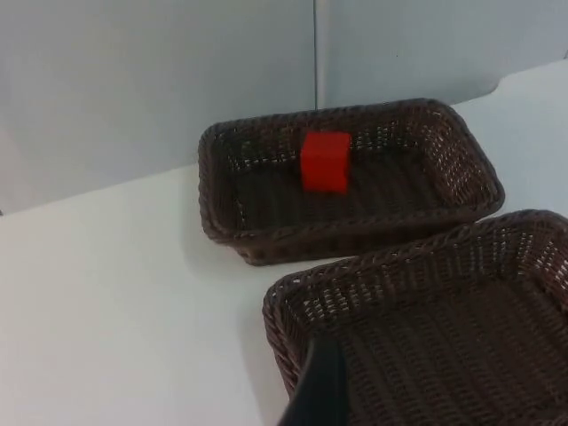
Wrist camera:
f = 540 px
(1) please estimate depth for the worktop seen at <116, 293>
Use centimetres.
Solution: Roughly 54.8 cm.
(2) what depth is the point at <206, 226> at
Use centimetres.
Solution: Roughly 50.7 cm.
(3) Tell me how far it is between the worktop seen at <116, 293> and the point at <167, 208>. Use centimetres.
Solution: Roughly 12.4 cm.
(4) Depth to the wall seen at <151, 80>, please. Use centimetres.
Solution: Roughly 58.3 cm.
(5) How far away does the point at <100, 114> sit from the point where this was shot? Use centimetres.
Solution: Roughly 58.8 cm.
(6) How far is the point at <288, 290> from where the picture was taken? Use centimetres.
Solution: Roughly 46.4 cm.
